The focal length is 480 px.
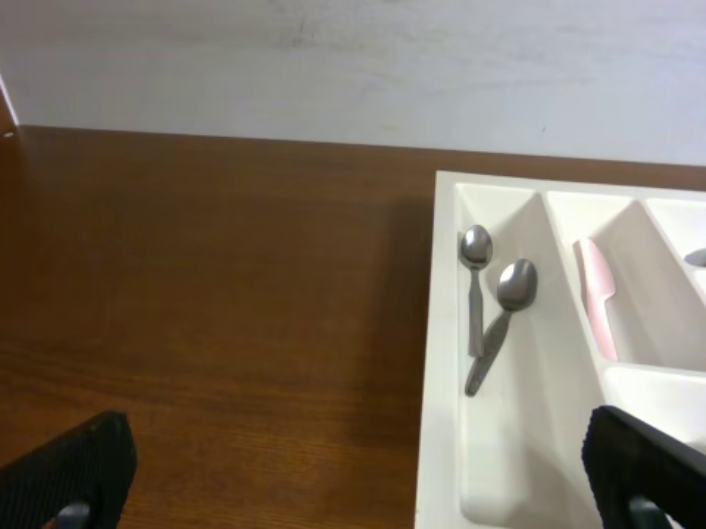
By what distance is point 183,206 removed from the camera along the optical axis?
491 mm

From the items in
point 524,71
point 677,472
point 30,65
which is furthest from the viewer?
point 30,65

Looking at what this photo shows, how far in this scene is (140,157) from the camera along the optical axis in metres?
0.589

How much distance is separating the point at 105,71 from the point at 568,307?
627mm

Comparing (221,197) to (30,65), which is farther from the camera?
(30,65)

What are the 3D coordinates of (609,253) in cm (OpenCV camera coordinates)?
(22.4, -1.0, 40.9)

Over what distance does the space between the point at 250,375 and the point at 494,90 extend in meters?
0.448

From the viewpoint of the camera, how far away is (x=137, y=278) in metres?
0.396

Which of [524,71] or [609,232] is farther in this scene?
[524,71]

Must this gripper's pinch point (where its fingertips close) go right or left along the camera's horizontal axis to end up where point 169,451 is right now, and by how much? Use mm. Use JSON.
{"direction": "left", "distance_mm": 104}

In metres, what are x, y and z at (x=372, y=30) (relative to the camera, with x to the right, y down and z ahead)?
(0.023, -0.272, 0.552)

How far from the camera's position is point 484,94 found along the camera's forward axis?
0.573 meters

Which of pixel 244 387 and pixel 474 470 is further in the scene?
pixel 244 387

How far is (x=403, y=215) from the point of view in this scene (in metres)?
0.476

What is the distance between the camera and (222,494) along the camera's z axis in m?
0.249

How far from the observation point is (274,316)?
359 mm

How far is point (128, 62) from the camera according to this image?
2.013ft

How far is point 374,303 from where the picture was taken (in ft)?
1.210

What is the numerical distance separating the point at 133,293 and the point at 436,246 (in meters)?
0.239

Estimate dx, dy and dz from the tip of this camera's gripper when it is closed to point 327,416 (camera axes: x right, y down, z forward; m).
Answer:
(-0.016, 0.058, 0.192)

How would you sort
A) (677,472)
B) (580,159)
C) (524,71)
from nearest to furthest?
(677,472), (524,71), (580,159)

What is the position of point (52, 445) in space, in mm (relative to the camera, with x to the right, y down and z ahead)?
(-48, 29, 77)

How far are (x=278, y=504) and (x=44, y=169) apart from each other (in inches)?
20.04

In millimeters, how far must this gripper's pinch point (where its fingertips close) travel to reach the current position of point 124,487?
47

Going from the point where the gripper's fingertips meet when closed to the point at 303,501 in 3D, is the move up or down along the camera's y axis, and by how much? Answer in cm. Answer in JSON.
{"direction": "down", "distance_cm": 8.8}

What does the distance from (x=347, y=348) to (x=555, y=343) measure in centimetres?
13.7

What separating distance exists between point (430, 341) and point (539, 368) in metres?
0.096
